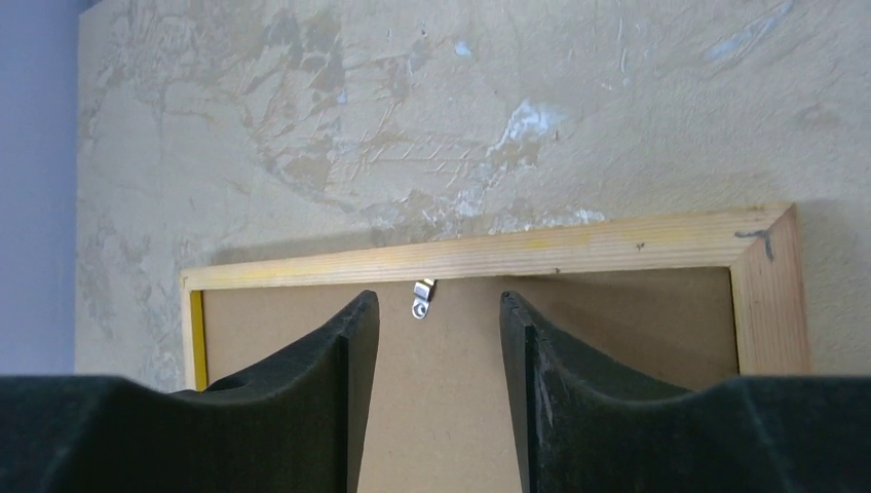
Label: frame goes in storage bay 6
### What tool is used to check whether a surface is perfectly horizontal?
A spirit level

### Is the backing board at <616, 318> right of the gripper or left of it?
Right

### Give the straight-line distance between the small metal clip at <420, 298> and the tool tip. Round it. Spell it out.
Five centimetres

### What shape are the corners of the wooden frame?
Square, right-angled corners

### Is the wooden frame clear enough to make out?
Yes, the frame is well lit and easy to make out.

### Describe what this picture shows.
Two dark gripper fingers reach over a pale wooden frame with a brown panel and a small metal piece, lying on a worn, blotchy grey surface.

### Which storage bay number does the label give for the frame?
Bay 6

